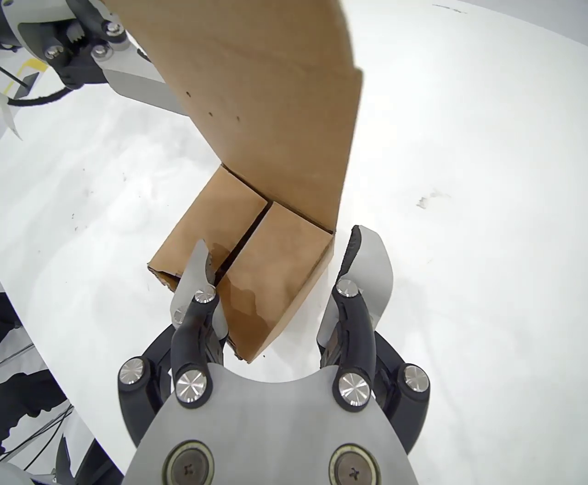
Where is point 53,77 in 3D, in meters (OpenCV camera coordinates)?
(-0.424, -0.292, 0.356)

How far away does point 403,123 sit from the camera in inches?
7.52

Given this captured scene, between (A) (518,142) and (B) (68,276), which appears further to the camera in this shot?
(B) (68,276)

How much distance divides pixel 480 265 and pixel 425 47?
21.6 centimetres

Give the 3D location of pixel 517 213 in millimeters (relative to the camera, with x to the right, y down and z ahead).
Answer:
(177, -18, 154)

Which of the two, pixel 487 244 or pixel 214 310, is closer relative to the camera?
pixel 214 310

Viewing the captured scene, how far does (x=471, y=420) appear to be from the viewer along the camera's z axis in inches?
5.34

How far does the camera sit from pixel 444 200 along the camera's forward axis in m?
0.170

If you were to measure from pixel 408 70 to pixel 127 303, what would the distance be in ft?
1.195

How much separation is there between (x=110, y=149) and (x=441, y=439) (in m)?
0.441

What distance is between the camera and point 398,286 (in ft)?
0.543

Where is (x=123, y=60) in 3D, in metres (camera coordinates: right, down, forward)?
(-0.079, -0.086, 0.099)

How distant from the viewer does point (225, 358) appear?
18.5 cm

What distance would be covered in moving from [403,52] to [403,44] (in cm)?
1.1

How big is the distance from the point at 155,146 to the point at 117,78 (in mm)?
174

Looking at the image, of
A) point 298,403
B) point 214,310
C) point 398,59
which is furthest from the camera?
point 398,59

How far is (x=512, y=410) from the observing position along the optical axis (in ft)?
0.427

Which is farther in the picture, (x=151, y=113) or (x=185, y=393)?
(x=151, y=113)

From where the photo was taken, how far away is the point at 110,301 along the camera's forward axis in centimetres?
22.6

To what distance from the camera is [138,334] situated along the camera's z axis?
0.211 meters

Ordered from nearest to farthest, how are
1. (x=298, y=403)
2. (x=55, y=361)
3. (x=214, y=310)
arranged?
(x=298, y=403), (x=214, y=310), (x=55, y=361)

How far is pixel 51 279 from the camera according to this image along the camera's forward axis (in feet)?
0.834

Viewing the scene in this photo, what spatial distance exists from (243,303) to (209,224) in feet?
0.168
